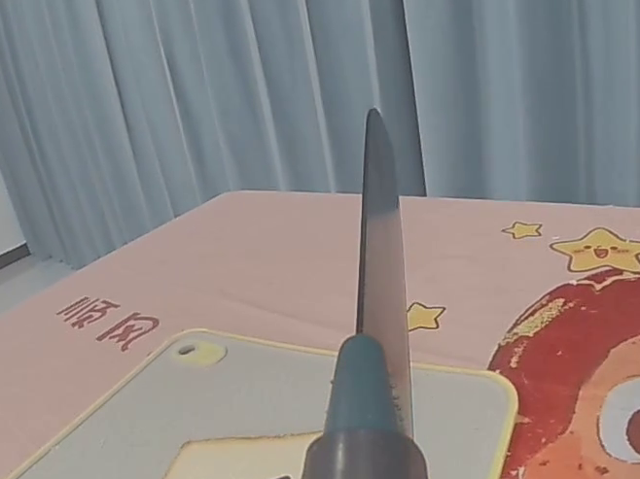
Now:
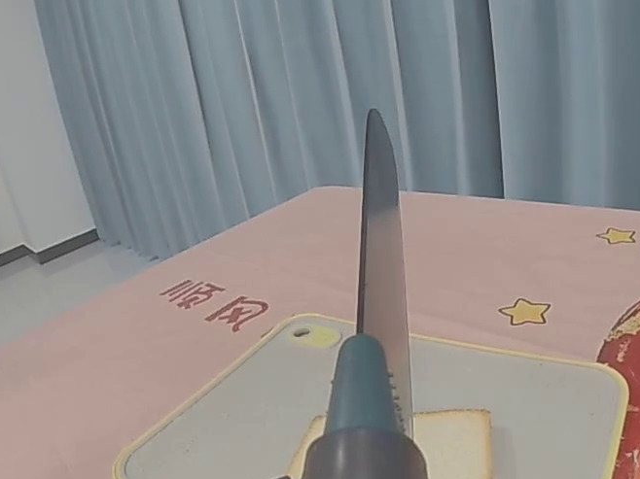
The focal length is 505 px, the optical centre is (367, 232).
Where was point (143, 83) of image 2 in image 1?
[64, 90]
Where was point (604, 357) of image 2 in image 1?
[496, 363]
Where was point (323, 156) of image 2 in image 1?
[244, 160]
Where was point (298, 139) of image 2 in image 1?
[220, 142]
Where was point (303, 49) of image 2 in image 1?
[222, 50]
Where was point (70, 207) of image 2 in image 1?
out of view
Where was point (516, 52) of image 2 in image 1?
[432, 46]
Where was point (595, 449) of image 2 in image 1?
[477, 468]
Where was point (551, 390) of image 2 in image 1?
[436, 402]
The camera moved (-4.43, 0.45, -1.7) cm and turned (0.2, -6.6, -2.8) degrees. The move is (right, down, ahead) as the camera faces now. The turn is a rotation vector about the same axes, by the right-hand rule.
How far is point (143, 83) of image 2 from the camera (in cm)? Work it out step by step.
In image 1: (64, 90)
Lens distortion: too large to triangulate
Depth ≈ 205.9 cm
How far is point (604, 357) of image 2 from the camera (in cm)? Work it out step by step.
In image 1: (496, 363)
Lens distortion: too large to triangulate
Depth ≈ 29.7 cm
